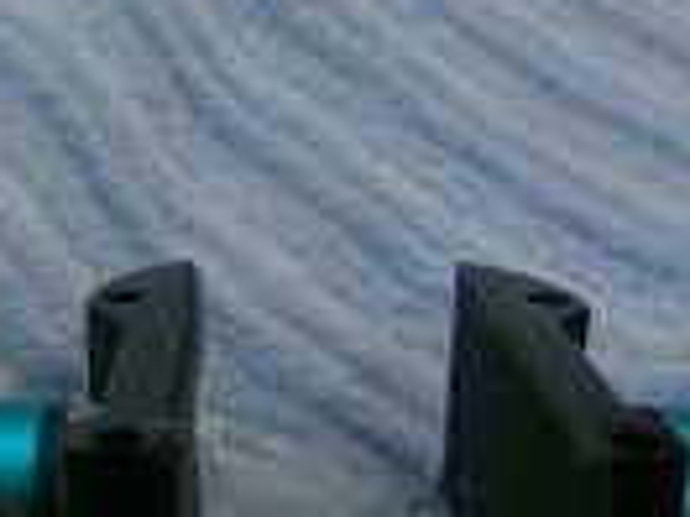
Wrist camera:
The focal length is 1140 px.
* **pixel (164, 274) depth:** 10 centimetres.
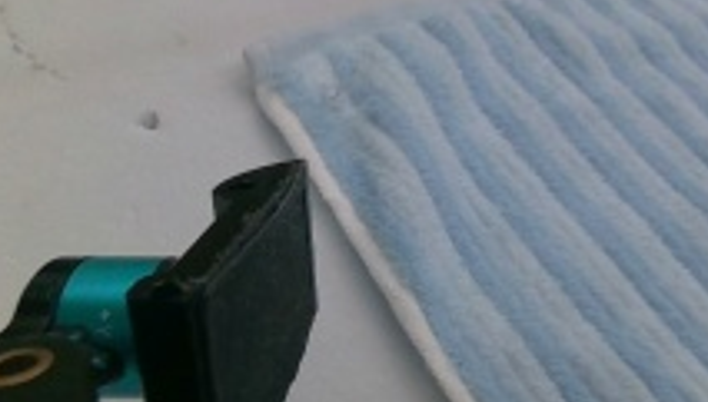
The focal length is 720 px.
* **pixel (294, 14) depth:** 24 centimetres.
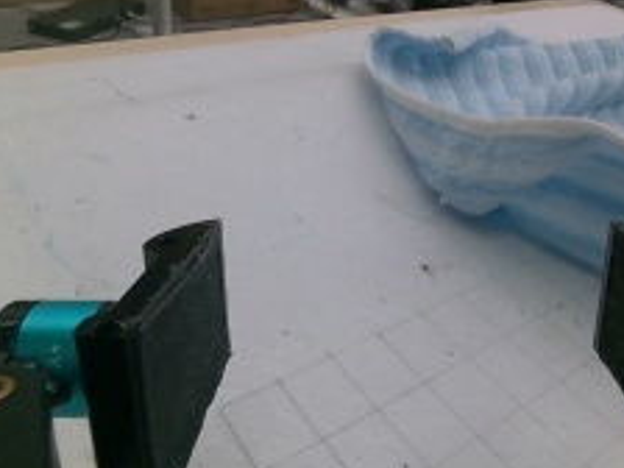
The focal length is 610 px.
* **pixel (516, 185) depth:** 25 centimetres.
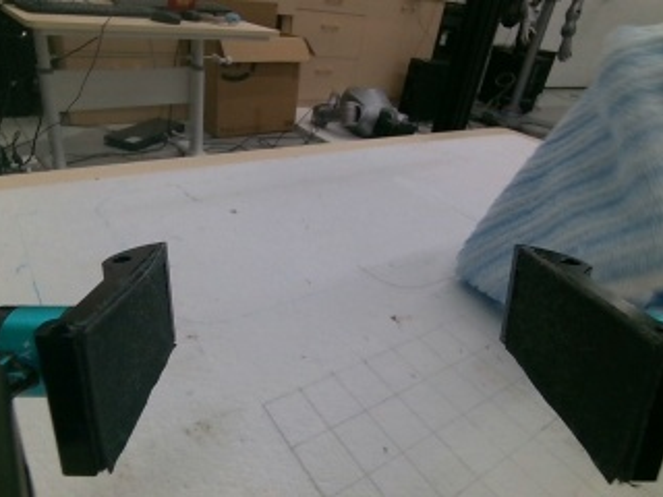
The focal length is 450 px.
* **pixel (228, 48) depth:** 212 centimetres.
